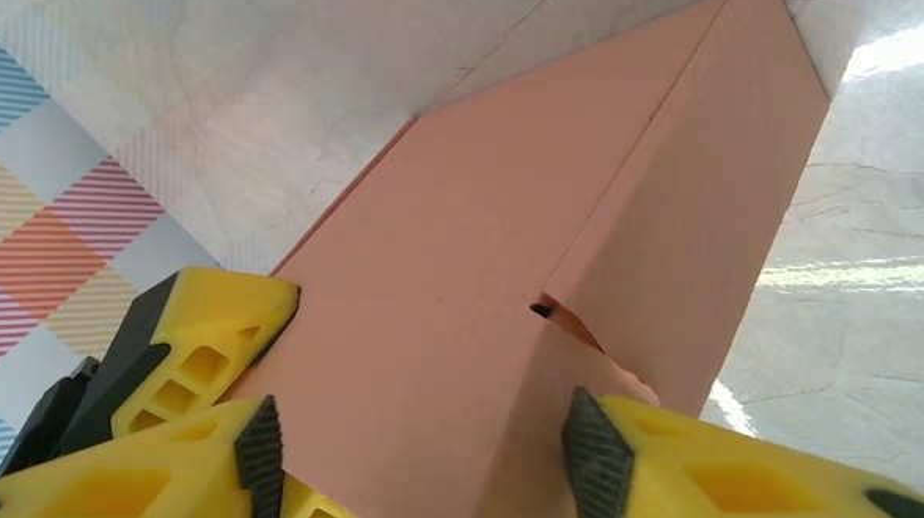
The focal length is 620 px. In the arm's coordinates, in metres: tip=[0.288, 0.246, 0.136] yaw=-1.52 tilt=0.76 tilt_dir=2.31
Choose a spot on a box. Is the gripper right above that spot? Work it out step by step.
Box: at (547, 225)
Where the gripper would land: (495, 327)
Gap right in the image ≈ -0.004 m
Gap up in the image ≈ -0.005 m, after correcting for the viewing angle (in raw pixels, the point is above the landing spot)
Image right, in the arm's axes = (cos(yaw), sin(yaw)) = (cos(-1.52), sin(-1.52)) = (0.051, -0.999)
Image up, in the arm's axes = (-sin(yaw), cos(yaw)) = (0.999, 0.051)
Move = gap right × image right + gap up × image up = -0.004 × (0.051, -0.999) + (-0.005) × (0.999, 0.051) = (-0.005, 0.004) m
Goal = tip + move = (0.288, 0.246) + (-0.005, 0.004) = (0.283, 0.250) m
Distance to move = √((-0.005)² + 0.004²) = 0.006 m
Lined up (within 0.02 m)? 0.006 < 0.02, so yes
